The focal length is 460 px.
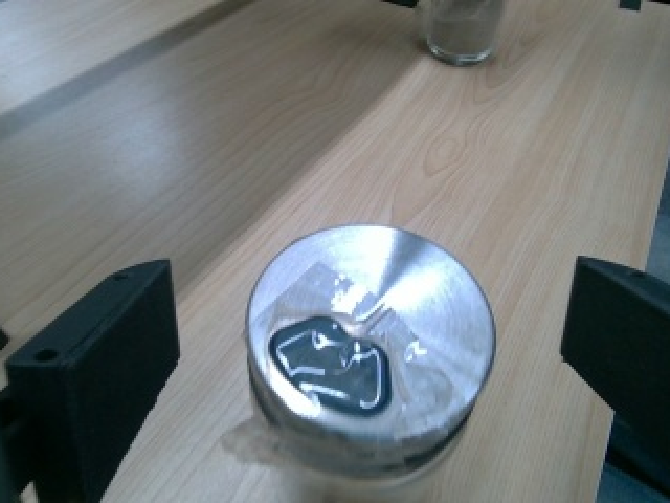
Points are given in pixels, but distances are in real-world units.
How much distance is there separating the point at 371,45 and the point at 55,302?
1.546ft

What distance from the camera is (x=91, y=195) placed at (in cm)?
36.9

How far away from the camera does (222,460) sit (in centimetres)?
23.6

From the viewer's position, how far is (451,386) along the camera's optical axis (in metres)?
0.165

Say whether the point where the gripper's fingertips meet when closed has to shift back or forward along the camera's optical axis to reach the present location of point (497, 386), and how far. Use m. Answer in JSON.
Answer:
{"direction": "forward", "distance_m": 0.158}

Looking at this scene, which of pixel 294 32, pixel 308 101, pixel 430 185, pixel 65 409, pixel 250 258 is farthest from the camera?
pixel 294 32

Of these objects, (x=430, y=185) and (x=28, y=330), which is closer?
(x=28, y=330)

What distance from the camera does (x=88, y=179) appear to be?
38.2 cm

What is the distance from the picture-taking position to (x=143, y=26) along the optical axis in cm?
59.5

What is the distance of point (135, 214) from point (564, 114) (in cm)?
43.3

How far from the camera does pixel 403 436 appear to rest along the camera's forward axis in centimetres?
15.2

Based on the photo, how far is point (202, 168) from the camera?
1.306 feet

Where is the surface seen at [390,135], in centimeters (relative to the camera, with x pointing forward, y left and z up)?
(44.4, -5.4, 11.3)

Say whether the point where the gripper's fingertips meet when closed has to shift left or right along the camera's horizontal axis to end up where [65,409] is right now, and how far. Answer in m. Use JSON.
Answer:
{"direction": "left", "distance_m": 0.042}

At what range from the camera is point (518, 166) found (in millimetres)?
418

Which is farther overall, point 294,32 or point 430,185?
point 294,32

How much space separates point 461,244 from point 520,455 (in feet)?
0.510

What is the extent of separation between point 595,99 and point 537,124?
9.8 centimetres

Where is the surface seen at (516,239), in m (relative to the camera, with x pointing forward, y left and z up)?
(0.355, -0.139, 0.009)

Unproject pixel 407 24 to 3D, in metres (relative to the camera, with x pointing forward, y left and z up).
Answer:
(0.626, -0.099, 0.312)

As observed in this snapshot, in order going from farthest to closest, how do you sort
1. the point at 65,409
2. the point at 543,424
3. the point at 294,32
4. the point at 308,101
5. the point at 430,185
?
the point at 294,32 > the point at 308,101 > the point at 430,185 > the point at 543,424 > the point at 65,409

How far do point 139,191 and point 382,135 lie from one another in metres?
0.229

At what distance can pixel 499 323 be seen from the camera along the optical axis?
30.3 centimetres

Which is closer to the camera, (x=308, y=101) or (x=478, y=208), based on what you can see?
(x=478, y=208)

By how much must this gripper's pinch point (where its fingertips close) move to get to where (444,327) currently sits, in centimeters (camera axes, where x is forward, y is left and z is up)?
(6.6, -3.7, -2.2)

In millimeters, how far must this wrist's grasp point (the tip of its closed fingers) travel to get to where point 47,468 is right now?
73

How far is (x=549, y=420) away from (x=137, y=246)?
0.970 ft
